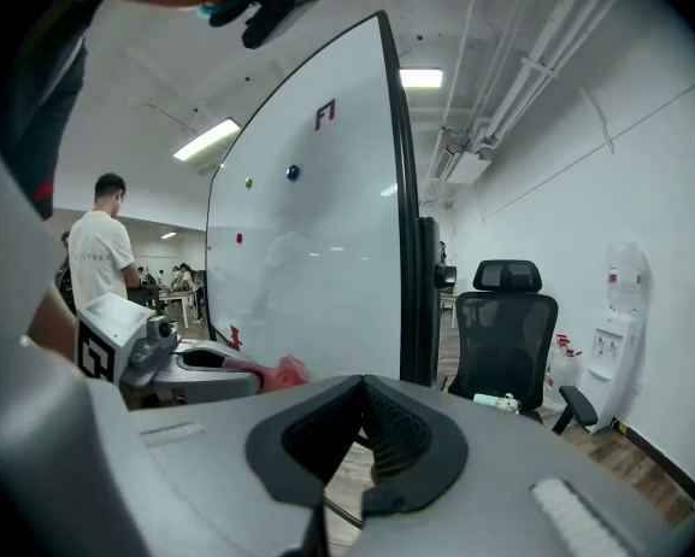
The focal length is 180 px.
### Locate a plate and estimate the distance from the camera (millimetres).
I can't tell, because I don't see any plate.

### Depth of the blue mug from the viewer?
I can't see the blue mug here.

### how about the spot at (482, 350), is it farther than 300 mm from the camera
Yes.

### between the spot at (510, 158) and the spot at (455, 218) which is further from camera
It would be the spot at (455, 218).

